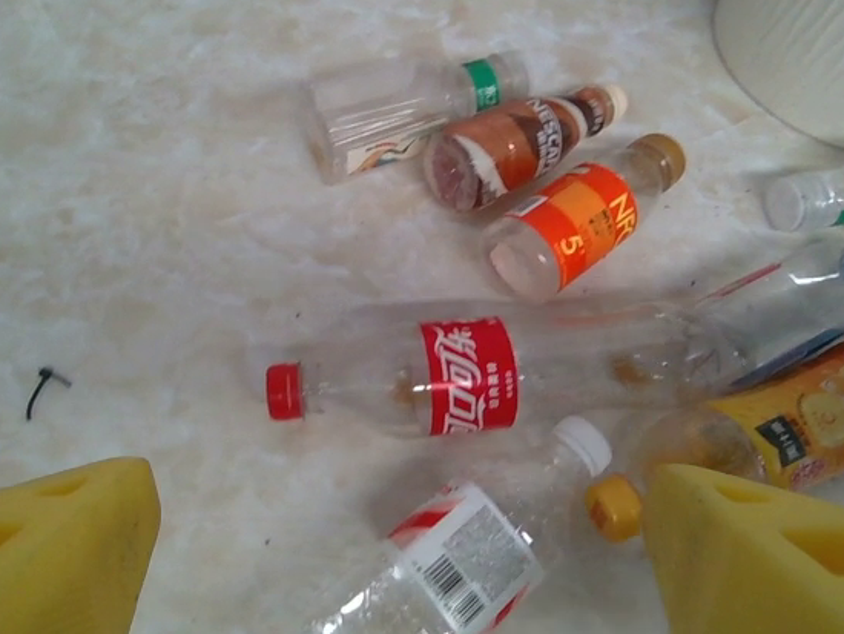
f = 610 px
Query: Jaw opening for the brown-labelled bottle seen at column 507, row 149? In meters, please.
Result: ~0.052 m
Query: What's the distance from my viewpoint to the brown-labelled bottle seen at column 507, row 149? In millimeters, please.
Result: ~375 mm
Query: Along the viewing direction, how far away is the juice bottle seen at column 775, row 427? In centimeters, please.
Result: ~30.4 cm
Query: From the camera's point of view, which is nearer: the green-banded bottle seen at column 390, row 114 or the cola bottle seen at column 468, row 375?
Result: the cola bottle
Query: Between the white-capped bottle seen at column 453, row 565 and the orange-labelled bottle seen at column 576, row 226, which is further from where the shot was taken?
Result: the orange-labelled bottle
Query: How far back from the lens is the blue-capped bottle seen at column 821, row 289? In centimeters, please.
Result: ~39.8 cm
